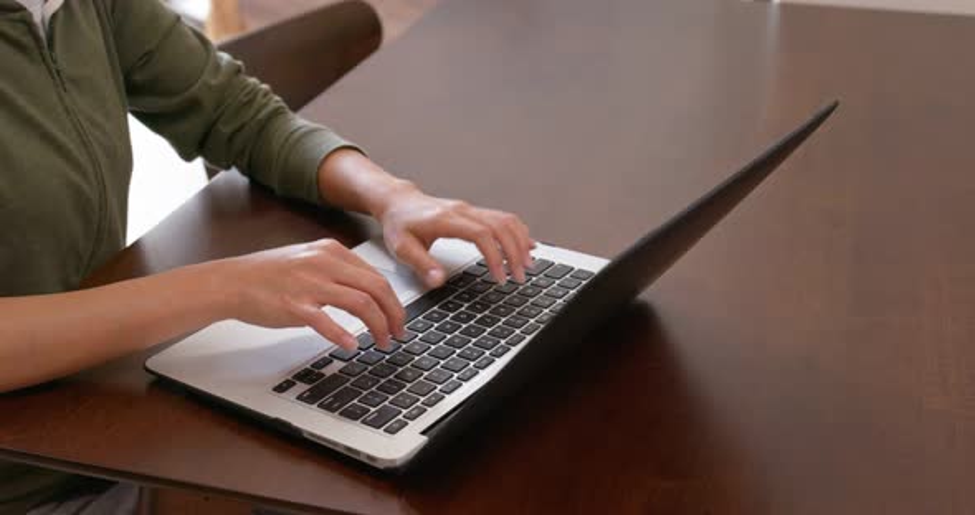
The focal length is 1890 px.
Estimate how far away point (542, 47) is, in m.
1.85
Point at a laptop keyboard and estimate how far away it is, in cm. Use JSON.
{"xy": [435, 345], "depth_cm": 122.7}
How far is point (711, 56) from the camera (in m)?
1.79
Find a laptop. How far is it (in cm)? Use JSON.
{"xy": [443, 335], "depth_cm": 124.0}
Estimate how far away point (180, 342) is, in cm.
124.8
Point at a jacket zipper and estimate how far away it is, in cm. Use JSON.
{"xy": [81, 134], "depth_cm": 142.8}
